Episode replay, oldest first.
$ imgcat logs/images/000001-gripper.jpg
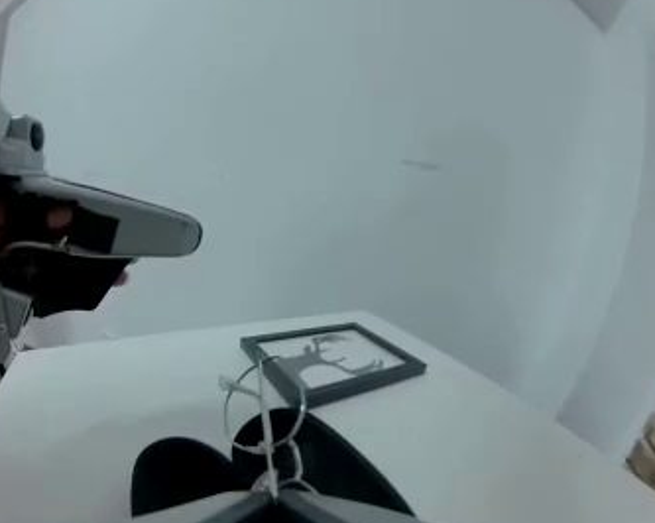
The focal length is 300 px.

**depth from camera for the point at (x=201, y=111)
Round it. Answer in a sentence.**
The point at (x=201, y=111) sits about 29 in away.

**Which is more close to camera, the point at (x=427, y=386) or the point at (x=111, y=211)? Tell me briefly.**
The point at (x=111, y=211), it seems.

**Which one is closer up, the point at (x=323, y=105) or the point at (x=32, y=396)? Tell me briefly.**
The point at (x=32, y=396), by the look of it.

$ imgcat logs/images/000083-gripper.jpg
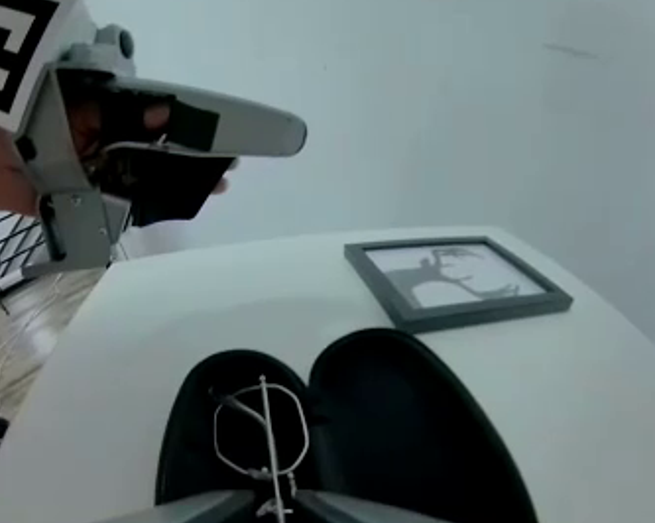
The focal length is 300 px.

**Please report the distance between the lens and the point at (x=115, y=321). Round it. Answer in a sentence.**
The camera is 10 in from the point at (x=115, y=321).

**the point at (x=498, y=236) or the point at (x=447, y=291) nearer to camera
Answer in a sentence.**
The point at (x=447, y=291) is the nearer one.

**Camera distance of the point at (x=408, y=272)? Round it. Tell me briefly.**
Around 12 in.

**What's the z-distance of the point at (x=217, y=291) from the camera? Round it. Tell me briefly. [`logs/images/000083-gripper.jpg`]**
11 in, roughly.

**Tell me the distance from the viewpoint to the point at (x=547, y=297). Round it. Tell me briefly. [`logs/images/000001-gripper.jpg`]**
Roughly 22 in.

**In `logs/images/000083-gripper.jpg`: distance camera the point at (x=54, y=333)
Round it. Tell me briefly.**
Looks like 51 in.

